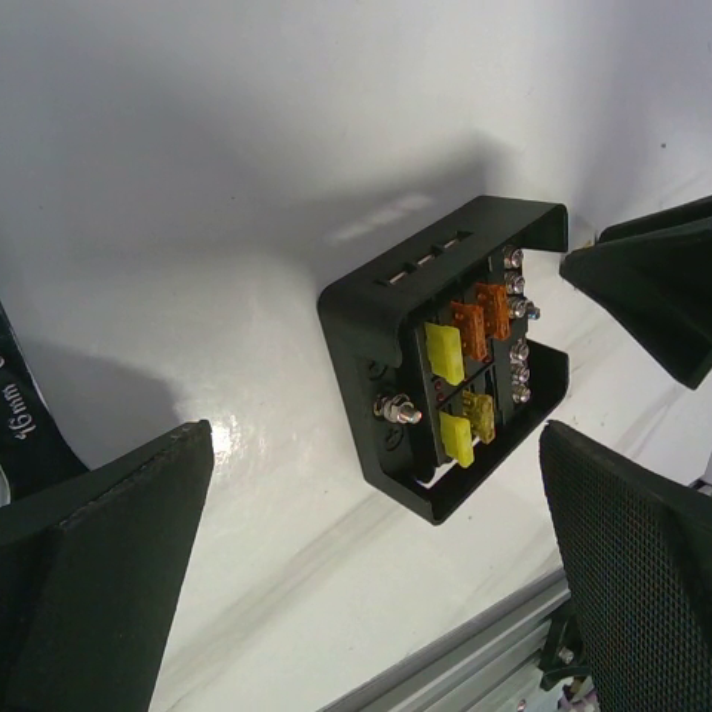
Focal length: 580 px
The fuse box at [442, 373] is positioned to the gripper's right.
The distance from the camera to the fuse box is 179 mm.
